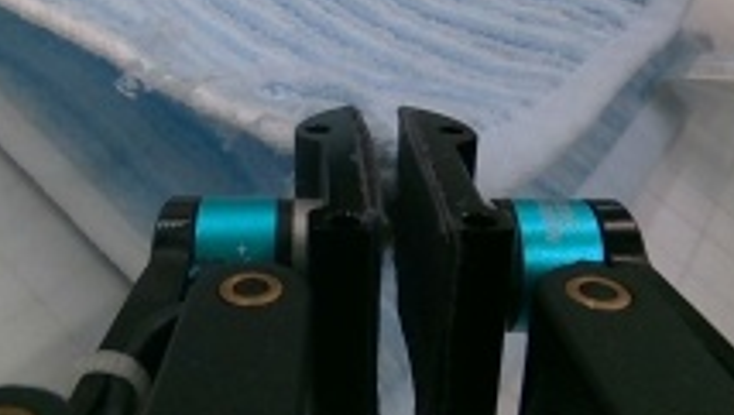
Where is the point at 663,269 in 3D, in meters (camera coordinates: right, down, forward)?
(0.079, 0.016, 0.210)

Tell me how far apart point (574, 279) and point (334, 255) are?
2.4 cm

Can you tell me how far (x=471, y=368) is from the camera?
8.3 cm

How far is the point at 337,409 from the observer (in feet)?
0.269

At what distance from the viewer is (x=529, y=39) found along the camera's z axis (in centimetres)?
22.3

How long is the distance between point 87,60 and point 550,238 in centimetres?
11.0

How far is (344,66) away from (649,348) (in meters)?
0.137

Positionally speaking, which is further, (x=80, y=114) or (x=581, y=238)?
(x=80, y=114)

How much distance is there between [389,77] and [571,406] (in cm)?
13.8

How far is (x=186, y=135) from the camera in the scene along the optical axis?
150 millimetres

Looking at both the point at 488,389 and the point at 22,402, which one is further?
the point at 488,389

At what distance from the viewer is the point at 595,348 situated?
2.60 inches

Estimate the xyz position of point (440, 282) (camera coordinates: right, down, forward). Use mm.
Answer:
(8, 8, 82)

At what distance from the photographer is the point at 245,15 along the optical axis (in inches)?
7.71

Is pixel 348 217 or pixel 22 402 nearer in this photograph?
pixel 22 402

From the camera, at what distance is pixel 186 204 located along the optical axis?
0.085 m

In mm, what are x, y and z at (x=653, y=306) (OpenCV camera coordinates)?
(26, 9, 72)

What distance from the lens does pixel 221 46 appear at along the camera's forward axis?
0.583 ft

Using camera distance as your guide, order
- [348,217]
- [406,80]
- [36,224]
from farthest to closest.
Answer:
1. [406,80]
2. [36,224]
3. [348,217]

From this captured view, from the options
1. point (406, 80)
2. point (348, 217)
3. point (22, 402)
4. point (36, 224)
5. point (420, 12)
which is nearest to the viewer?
point (22, 402)

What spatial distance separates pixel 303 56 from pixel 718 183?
14.7 centimetres

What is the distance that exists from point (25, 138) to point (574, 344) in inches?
4.75

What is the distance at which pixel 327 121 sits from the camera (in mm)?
98
